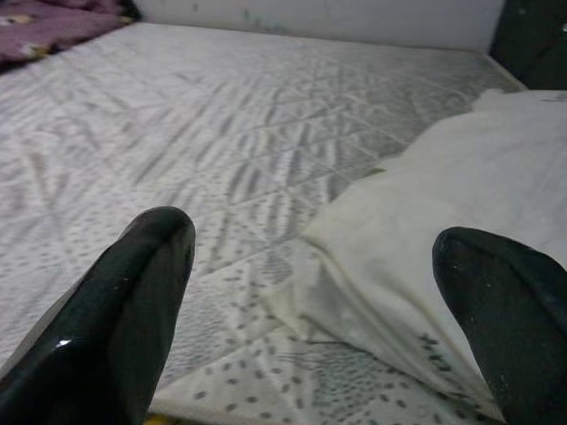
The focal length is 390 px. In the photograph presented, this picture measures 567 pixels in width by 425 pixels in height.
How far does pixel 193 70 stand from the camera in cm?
99.1

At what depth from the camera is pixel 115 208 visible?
51.6cm

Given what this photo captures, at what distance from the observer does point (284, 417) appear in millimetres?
308

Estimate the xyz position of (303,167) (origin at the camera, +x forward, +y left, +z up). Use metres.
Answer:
(0.628, -0.032, 0.073)

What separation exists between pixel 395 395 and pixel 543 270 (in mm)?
298

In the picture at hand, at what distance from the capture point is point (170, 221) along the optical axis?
0.090 meters

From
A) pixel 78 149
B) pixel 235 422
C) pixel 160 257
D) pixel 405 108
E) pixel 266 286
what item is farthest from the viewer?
pixel 405 108

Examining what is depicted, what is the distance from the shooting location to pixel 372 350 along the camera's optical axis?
349 millimetres

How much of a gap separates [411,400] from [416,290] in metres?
0.107

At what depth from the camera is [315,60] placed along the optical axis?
1.139m

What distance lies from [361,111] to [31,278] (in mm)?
669

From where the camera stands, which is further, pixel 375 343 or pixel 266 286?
pixel 266 286

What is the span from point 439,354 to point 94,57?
1118 mm

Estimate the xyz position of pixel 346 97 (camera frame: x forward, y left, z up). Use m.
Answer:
(0.898, -0.146, 0.265)

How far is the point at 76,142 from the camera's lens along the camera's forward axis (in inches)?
26.09

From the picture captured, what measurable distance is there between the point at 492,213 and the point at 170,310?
0.282 m

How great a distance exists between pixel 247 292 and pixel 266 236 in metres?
0.093

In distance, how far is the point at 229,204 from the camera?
53.5cm

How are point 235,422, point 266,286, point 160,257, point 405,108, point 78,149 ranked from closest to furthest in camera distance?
1. point 160,257
2. point 235,422
3. point 266,286
4. point 78,149
5. point 405,108

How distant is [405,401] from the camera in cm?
32.2

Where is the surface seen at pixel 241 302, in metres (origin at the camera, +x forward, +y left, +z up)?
(0.398, 0.043, -0.091)

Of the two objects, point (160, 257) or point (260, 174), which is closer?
point (160, 257)

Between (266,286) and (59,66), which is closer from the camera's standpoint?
(266,286)
